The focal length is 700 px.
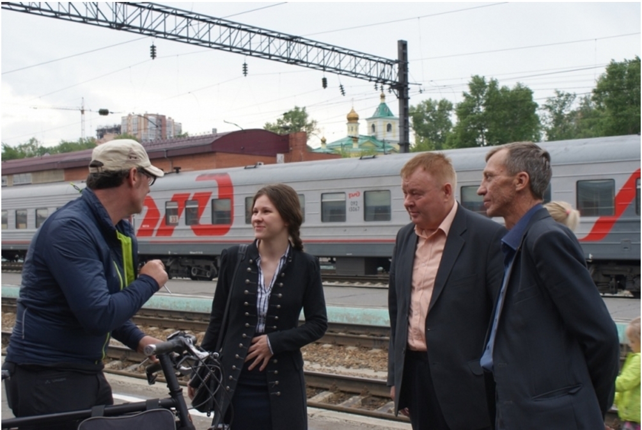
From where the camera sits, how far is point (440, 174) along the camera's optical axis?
3.79m

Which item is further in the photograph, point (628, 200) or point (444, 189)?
point (628, 200)

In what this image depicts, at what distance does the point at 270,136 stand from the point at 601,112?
31359 mm

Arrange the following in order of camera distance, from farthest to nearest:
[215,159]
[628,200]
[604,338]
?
[215,159] > [628,200] > [604,338]

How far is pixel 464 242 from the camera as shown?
3.67 m

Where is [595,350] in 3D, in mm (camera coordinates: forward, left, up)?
(2799, -1106, -547)

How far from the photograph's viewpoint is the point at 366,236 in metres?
18.1

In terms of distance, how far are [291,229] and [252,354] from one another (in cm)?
72

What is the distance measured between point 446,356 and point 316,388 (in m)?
4.68

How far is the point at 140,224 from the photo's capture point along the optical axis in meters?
23.1

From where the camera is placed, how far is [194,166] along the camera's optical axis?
43.4 metres

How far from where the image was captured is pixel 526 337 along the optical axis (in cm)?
287

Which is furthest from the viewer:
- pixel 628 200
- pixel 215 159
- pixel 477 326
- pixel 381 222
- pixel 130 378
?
pixel 215 159

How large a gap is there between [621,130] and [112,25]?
137 ft

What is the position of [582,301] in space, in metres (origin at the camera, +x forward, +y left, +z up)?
(2.79, -1.05, -0.35)

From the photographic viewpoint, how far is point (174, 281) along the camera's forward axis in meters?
20.3

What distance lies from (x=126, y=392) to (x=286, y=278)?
4.85 metres

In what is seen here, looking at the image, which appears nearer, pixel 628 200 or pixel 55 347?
pixel 55 347

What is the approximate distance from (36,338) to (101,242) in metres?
0.46

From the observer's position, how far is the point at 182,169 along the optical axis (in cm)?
4219

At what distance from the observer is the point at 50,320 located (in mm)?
2814

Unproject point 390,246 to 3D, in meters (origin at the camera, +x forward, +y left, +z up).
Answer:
(17.80, -1.78, -0.79)
